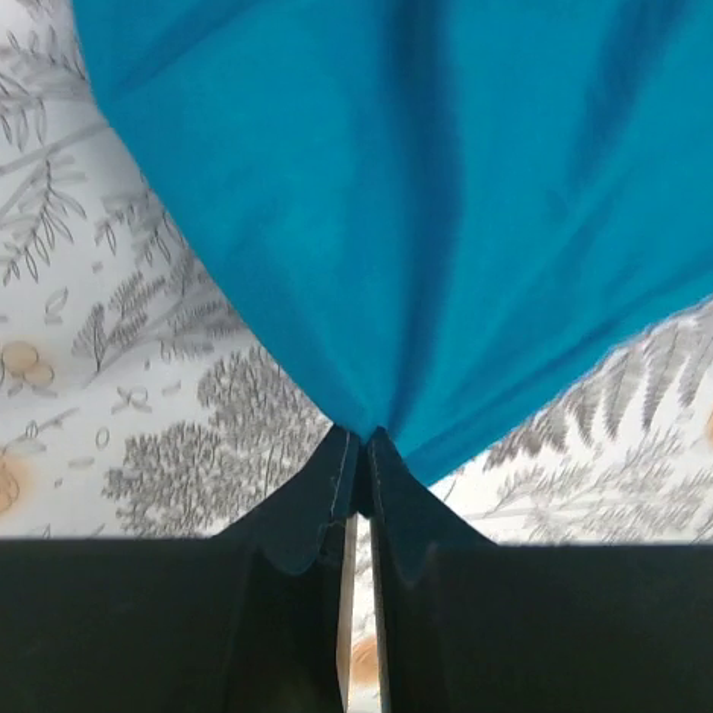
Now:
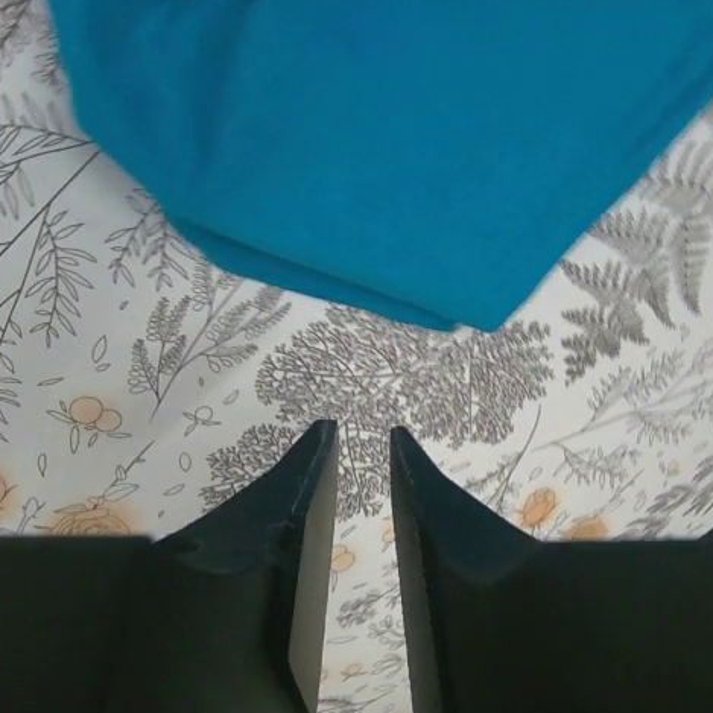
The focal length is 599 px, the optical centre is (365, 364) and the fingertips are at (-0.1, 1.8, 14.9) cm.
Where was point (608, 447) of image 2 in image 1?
[503, 536]
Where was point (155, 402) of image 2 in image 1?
[94, 370]
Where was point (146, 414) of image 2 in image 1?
[81, 379]
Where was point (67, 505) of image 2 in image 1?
out of view
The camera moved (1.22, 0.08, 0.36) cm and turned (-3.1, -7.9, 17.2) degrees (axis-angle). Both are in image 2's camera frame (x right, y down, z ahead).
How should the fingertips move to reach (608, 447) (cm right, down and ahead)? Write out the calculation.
Match in image 1: (503, 536)
Lens distortion: small
With the camera's turn undone = (503, 536) rotated by (3.1, 7.9, -17.2) degrees = (632, 447)
Disparity in x = 632 - 608 = 24 px
Pixels from centre = 632 - 365 = 267 px
Depth = (focal length · move right - pixels from centre · move ahead) / disparity = (599 · 1.22 - 267 · 0.36) / 24 = (730.78 - 96.12) / 24 = 634.66 / 24 = 26.4 cm
Right of the camera ≈ 10.9 cm
Down from the camera ≈ 3.7 cm
Offset = (right, down, depth) - fingertips = (10.9, 3.7, 26.4) - (-0.1, 1.8, 14.9) = (11.0, 1.9, 11.5) cm
Would closing now pinch that exact spot? no
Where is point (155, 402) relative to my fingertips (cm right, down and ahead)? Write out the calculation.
Match in image 1: (94, 370)
Lens distortion: small
With the camera's turn undone = (94, 370) rotated by (3.1, 7.9, -17.2) degrees = (196, 402)
Disparity in x = 196 - 155 = 41 px
Pixels from centre = 196 - 365 = -169 px
Depth = (focal length · move right - pixels from centre · move ahead) / disparity = (599 · 1.22 - (-169) · 0.36) / 41 = (730.78 - (-60.84)) / 41 = 791.62 / 41 = 19.3 cm
Right of the camera = (x - centre x) · depth / focal length = (155 - 365) · 19.3 / 599 = -6.8 cm
Down from the camera = (y - centre y) · depth / focal length = (402 - 364) · 19.3 / 599 = 1.2 cm
Offset = (right, down, depth) - fingertips = (-6.8, 1.2, 19.3) - (-0.1, 1.8, 14.9) = (-6.7, -0.6, 4.4) cm
Would closing now pinch that exact spot? no
